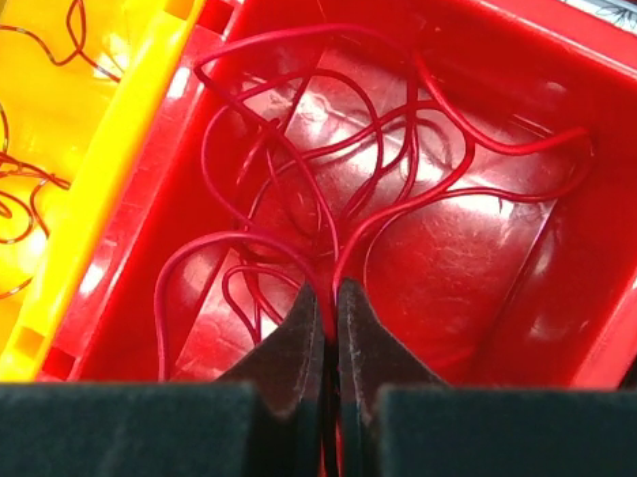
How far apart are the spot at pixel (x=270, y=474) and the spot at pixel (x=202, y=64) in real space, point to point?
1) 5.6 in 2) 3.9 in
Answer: 2)
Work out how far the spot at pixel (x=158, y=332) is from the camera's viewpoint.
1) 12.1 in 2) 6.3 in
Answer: 2)
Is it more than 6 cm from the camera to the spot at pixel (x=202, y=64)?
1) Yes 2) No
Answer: 1)
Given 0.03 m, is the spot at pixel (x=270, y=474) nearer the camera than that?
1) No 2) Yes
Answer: 1)
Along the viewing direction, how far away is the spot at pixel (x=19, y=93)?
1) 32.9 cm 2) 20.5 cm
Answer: 2)
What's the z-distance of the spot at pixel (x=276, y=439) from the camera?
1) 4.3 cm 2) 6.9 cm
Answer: 1)
